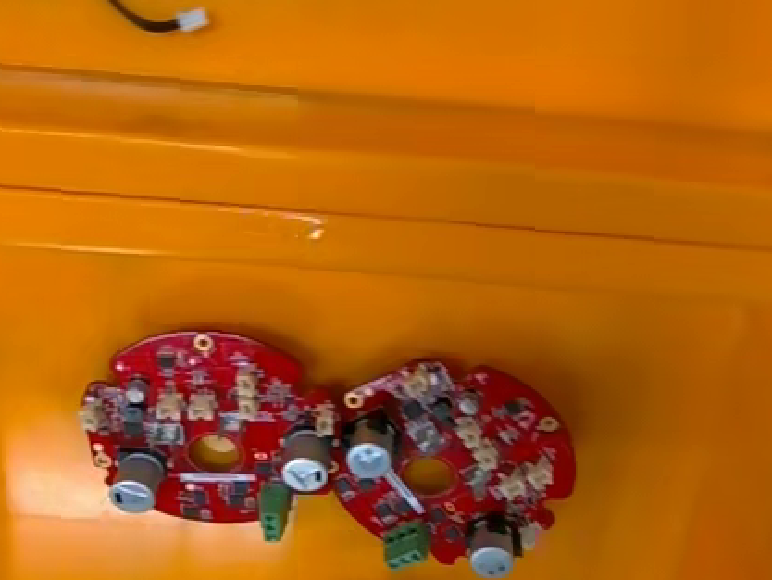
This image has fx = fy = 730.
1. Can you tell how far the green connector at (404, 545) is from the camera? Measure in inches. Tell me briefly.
Along the camera's viewing axis, the green connector at (404, 545) is 10.9 in out.
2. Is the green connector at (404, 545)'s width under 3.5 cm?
yes
